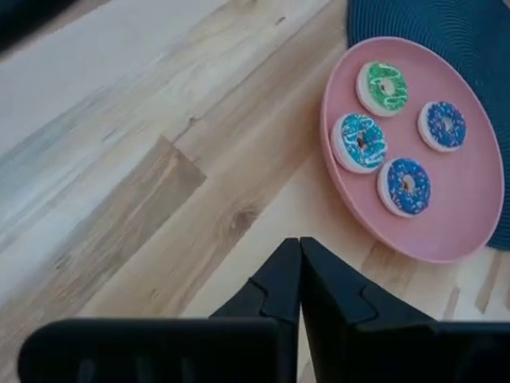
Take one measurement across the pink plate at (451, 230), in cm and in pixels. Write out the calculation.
Physical span: about 19.5 cm
Edges: (353, 47), (469, 253)
Span in the image = sqrt((469 - 353)^2 + (253 - 47)^2) = 236 px
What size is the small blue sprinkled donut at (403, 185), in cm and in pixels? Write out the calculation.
Physical span: about 4.8 cm
Edges: (404, 159), (404, 216)
Span in the image = 216 - 159 = 57 px
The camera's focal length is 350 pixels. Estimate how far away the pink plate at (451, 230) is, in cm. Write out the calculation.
Depth = focal length * physical span / span in the image = 350 * 19.5 / 236 = 28.9 cm
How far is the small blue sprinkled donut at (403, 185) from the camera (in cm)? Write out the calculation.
Depth = focal length * physical span / span in the image = 350 * 4.8 / 57 = 29.5 cm
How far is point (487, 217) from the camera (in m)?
0.306
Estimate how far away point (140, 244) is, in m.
0.202
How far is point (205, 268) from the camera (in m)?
0.215
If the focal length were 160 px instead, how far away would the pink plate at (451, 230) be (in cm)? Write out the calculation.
Depth = focal length * physical span / span in the image = 160 * 19.5 / 236 = 13.2 cm
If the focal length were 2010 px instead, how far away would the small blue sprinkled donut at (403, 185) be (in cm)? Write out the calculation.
Depth = focal length * physical span / span in the image = 2010 * 4.8 / 57 = 169.3 cm
